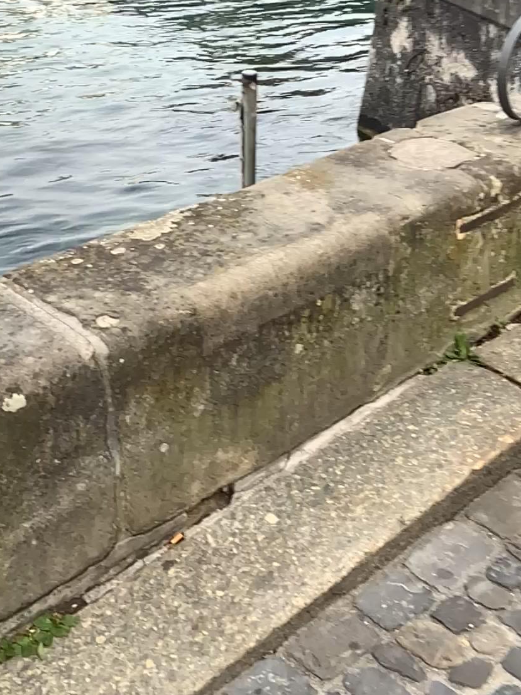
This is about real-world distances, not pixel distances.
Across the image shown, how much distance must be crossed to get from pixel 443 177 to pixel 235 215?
0.59 m

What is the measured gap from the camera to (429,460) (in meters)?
2.34

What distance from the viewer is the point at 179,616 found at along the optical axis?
1981mm

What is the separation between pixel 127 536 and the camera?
2.13 meters

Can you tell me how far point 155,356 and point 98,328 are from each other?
0.13 m

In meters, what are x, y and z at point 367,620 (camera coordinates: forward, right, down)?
(2.02, 0.21, 0.54)

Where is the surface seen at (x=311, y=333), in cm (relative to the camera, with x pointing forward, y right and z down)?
(223, 11, -3)

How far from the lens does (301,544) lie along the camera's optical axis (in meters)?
2.14

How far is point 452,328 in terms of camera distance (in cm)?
260

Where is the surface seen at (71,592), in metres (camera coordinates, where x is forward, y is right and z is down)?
(2.03, -0.38, 0.49)

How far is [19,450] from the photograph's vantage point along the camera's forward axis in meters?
1.79

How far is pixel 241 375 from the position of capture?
82.4 inches

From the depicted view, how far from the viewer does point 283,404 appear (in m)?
2.25

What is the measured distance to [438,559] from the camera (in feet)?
7.06
